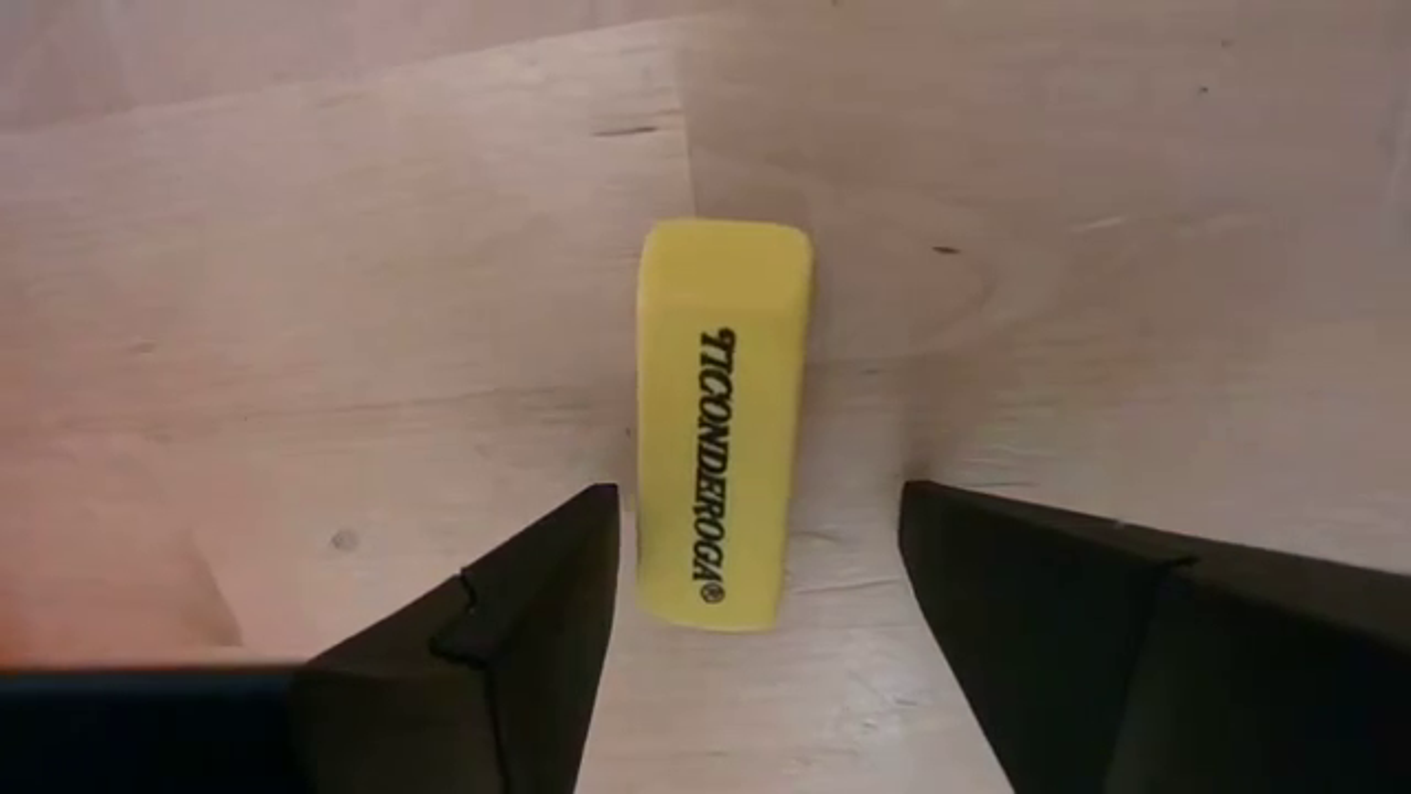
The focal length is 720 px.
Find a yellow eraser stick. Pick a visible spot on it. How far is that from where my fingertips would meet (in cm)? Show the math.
Where the fingertips would meet: at (772, 516), depth ≈ 10.9 cm
Yellow eraser stick: at (726, 451), depth ≈ 9.3 cm
Ahead = object depth - fingertip depth = 9.3 - 10.9 = -1.6 cm
Right of the fingertips ≈ -0.7 cm
Down from the fingertips ≈ -1.1 cm
Distance = √(ahead² + right² + down²) = √((-1.6)² + (-0.7)² + (-1.1)²) = 2.1 cm
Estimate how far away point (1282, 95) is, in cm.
7.9
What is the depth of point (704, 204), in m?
0.090
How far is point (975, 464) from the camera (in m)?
0.099
